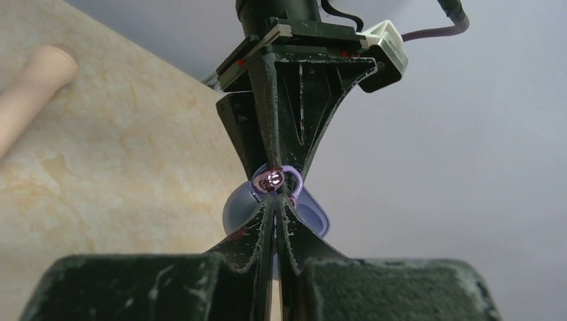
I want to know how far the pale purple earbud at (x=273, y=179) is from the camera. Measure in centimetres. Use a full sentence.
Relative to the camera, the pale purple earbud at (x=273, y=179) sits at a depth of 16.3cm.
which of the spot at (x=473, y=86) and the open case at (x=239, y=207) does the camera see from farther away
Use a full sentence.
Out of the spot at (x=473, y=86) and the open case at (x=239, y=207), the one further from the camera is the spot at (x=473, y=86).
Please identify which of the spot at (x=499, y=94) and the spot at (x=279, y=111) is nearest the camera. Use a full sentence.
Of the spot at (x=279, y=111) and the spot at (x=499, y=94), the one nearer the lens is the spot at (x=279, y=111).
